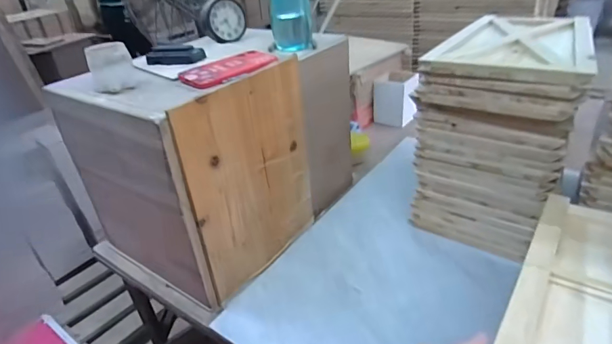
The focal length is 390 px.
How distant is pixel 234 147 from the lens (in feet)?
2.042

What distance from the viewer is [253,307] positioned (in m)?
0.680

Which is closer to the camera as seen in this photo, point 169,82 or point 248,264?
point 169,82

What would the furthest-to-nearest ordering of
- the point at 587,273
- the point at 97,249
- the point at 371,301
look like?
the point at 97,249
the point at 371,301
the point at 587,273

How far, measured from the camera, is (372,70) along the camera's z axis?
1.209 meters

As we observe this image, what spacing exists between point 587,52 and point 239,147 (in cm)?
55.5

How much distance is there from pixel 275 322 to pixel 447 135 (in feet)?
1.431

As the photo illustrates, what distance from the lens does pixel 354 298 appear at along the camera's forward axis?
681 mm

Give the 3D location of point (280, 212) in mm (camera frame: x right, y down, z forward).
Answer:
(-49, 78, 757)

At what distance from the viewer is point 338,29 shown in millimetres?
1784

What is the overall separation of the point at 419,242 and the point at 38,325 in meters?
0.960

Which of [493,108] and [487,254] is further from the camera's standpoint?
[487,254]

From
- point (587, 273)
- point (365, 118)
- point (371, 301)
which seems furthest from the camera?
point (365, 118)

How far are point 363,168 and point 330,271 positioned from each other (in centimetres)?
43.2

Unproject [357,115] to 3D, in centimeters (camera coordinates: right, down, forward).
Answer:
(16.4, -17.9, 123.8)

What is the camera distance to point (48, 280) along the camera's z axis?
1.559 m

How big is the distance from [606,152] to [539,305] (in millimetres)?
316

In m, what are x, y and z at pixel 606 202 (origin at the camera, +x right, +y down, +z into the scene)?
(0.447, 0.045, 0.580)

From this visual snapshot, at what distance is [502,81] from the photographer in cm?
58.5

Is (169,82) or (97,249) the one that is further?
(97,249)

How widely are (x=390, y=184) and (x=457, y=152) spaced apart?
27.2cm

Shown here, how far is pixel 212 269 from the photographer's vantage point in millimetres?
651

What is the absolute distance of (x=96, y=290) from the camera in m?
1.598
